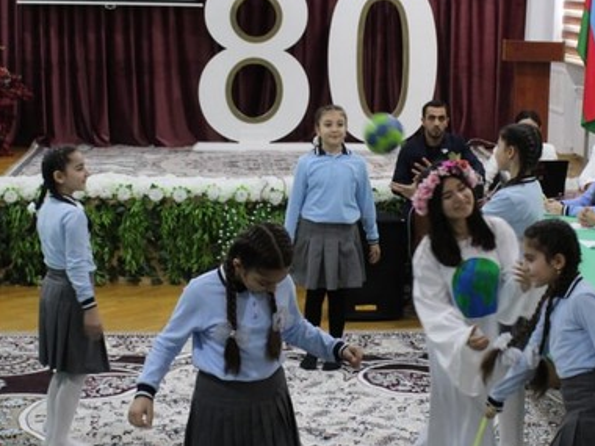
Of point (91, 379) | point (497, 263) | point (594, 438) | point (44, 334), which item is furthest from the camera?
point (91, 379)

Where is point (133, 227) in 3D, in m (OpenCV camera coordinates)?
(-1.12, 0.03, 9.48)

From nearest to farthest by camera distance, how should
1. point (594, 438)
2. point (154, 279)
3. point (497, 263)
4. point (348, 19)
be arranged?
point (594, 438) → point (497, 263) → point (154, 279) → point (348, 19)

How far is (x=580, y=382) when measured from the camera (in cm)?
441

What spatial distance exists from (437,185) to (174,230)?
457 cm

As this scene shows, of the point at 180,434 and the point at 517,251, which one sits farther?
the point at 180,434

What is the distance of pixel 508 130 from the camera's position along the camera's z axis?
611 cm

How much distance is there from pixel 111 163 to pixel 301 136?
2278 millimetres

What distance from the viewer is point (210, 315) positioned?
4.33 metres

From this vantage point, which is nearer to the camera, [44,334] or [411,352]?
[44,334]

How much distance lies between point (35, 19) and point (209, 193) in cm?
401

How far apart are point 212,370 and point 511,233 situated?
1544 millimetres

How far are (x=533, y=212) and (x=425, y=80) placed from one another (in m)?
6.12

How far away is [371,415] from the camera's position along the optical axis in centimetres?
691

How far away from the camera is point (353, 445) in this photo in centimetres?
646

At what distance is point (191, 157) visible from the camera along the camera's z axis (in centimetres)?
1199

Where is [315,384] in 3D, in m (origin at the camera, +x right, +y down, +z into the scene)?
(0.10, 0.87, 7.45)

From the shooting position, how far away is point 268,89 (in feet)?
42.8

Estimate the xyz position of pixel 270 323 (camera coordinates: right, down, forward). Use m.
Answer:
(-0.09, 0.31, 4.35)

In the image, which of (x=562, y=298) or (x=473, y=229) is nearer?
(x=562, y=298)

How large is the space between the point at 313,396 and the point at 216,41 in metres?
5.73

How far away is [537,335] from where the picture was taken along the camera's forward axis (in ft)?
15.0

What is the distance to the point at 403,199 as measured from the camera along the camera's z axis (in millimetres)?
9157
